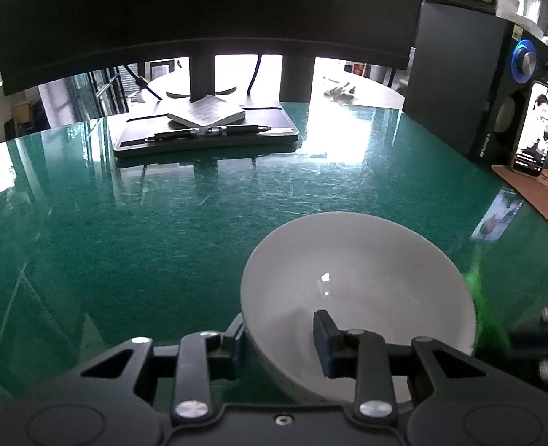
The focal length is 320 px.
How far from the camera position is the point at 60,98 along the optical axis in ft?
4.745

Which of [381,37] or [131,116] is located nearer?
[381,37]

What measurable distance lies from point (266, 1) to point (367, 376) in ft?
1.162

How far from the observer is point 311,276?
0.528ft

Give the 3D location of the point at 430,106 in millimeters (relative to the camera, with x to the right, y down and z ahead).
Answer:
(259, -201, 455)

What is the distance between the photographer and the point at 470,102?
1.208 ft

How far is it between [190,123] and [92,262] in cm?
21.2

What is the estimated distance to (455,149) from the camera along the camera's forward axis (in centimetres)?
41.4

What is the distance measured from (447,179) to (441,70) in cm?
21.7

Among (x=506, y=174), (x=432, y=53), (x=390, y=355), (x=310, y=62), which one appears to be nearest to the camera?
(x=390, y=355)

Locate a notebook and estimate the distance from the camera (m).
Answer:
(206, 115), 0.372 m

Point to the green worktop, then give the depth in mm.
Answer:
[132,227], 234 mm

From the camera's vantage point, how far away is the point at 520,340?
0.535 ft

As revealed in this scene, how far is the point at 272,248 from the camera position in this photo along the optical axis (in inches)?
5.88

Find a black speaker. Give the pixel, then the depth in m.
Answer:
(478, 83), 0.344 m

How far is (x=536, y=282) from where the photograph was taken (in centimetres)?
20.8

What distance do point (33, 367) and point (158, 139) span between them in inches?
10.54

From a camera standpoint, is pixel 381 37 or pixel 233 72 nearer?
pixel 381 37

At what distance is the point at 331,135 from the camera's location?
0.393 meters

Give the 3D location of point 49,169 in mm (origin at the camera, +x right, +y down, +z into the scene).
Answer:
(-276, -71, 311)
